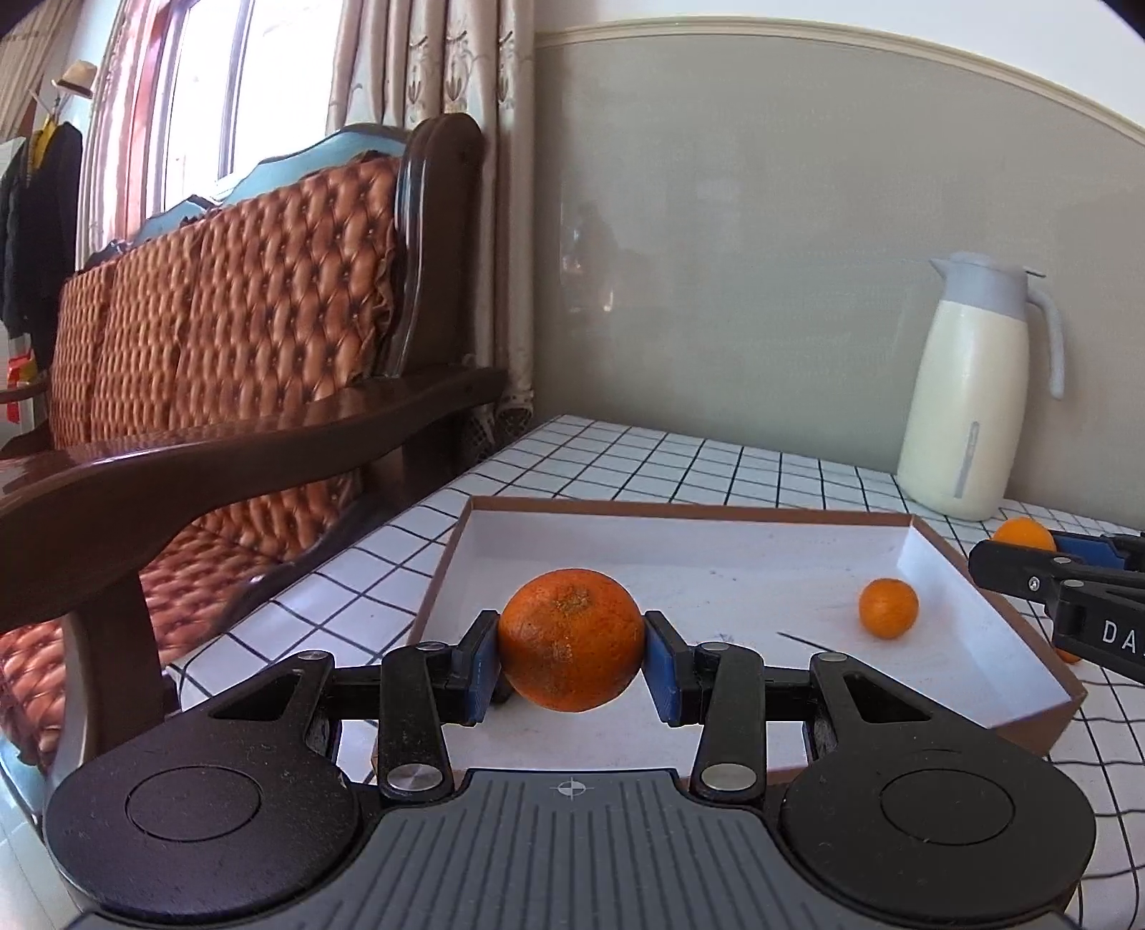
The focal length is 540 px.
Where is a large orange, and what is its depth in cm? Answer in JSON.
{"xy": [571, 628], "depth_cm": 12.8}
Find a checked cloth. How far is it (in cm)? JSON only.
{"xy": [645, 458], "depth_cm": 57.4}
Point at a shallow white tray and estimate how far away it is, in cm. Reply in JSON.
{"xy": [1002, 612], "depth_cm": 24.5}
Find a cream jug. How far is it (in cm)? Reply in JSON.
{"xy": [963, 401], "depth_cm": 42.0}
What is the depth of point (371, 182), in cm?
54.4
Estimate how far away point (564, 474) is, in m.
0.524
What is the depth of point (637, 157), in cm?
58.6
